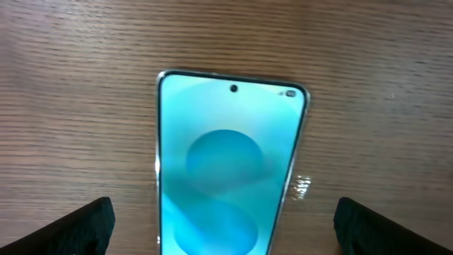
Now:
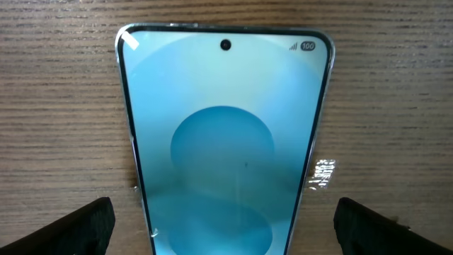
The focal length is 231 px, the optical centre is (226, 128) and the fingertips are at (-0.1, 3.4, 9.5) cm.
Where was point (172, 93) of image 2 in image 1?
[192, 118]
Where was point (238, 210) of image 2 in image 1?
[233, 210]
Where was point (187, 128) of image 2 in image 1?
[199, 144]
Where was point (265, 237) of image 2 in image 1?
[251, 235]
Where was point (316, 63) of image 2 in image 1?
[296, 105]
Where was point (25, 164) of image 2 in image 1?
[69, 162]
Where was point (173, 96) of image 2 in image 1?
[192, 121]
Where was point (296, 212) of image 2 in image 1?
[278, 215]
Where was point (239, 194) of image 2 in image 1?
[234, 197]
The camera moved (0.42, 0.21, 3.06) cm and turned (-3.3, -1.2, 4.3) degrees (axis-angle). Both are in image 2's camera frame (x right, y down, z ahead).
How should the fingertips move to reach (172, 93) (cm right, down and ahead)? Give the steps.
Same point in image 1: (192, 118)
Lens distortion: small
Corrected for the turn = (192, 118) rotated by (3.3, 1.2, -4.3) degrees = (196, 107)
Shift in x = 196 - 172 = 24 px
Pixels from centre = 196 - 226 = -30 px
Depth = (focal length * move right - pixels from centre * move ahead) / shift = (231 * 0.42 - (-30) * 3.06) / 24 = (97.02 - (-91.8)) / 24 = 188.82 / 24 = 7.9 cm
Right of the camera = (x - centre x) * depth / focal length = (172 - 226) * 7.9 / 231 = -1.8 cm
Down from the camera = (y - centre y) * depth / focal length = (93 - 128) * 7.9 / 231 = -1.2 cm
Offset = (right, down, depth) - fingertips = (-1.8, -1.2, 7.9) - (-0.1, 3.4, 9.5) = (-1.7, -4.6, -1.6) cm
Would the fingertips close on that exact spot? no
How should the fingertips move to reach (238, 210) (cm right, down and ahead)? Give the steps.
Same point in image 1: (233, 210)
Lens distortion: small
Corrected for the turn = (233, 210) rotated by (3.3, 1.2, -4.3) degrees = (243, 194)
Shift in y = 194 - 210 = -16 px
Pixels from centre = 194 - 128 = 66 px
Depth = (focal length * move down - pixels from centre * move ahead) / shift = (231 * 0.21 - 66 * 3.06) / (-16) = (48.51 - 201.96) / (-16) = -153.45 / (-16) = 9.6 cm
Right of the camera = (x - centre x) * depth / focal length = (238 - 226) * 9.6 / 231 = 0.5 cm
Down from the camera = (y - centre y) * depth / focal length = (210 - 128) * 9.6 / 231 = 3.4 cm
Offset = (right, down, depth) - fingertips = (0.5, 3.4, 9.6) - (-0.1, 3.4, 9.5) = (0.6, 0.0, 0.1) cm
Would the fingertips close on that exact spot? yes
